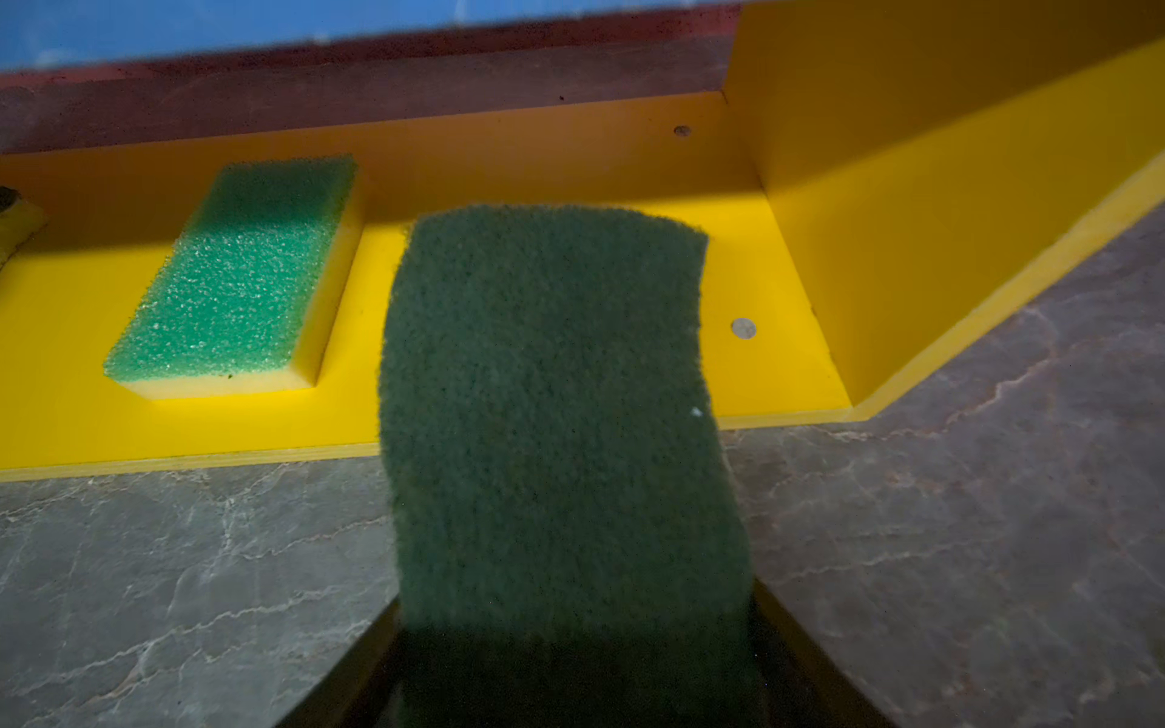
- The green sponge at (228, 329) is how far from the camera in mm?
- 156 mm
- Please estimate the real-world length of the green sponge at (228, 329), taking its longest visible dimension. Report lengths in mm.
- 119 mm
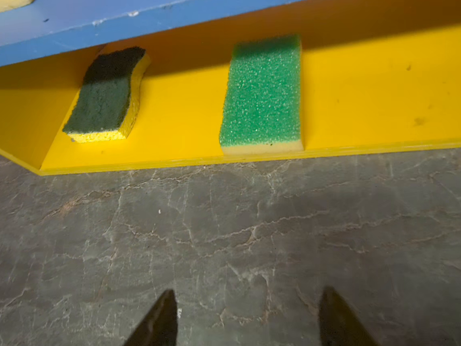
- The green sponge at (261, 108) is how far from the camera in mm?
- 229 mm
